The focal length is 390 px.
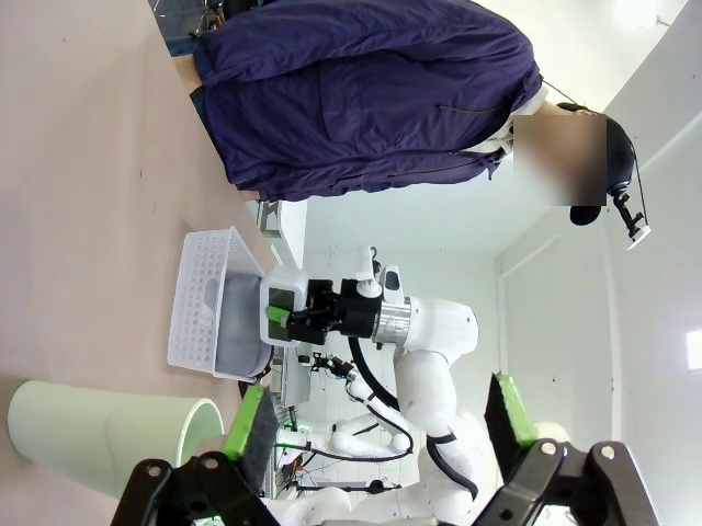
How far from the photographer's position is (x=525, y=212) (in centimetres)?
331.4

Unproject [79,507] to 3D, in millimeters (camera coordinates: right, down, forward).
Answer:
(-264, 213, 263)

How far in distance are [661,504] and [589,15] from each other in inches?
105.95

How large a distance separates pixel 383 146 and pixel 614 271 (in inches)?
86.80

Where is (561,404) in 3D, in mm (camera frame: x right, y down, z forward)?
(1529, 922, 2639)

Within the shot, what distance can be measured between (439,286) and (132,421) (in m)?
3.981

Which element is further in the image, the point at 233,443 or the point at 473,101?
the point at 473,101

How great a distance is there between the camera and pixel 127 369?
1.293 ft

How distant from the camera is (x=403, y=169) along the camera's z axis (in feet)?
2.699

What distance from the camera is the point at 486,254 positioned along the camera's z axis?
4048 mm

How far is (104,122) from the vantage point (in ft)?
1.066

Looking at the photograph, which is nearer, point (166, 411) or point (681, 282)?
point (166, 411)

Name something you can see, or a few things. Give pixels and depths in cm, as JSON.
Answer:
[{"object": "cup", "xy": [99, 435], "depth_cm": 19.5}]

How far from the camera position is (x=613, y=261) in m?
2.244

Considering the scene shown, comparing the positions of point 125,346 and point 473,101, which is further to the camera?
point 473,101

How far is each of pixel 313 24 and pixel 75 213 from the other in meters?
0.496

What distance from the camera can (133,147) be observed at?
39.0cm

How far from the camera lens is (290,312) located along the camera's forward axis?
2.002 feet
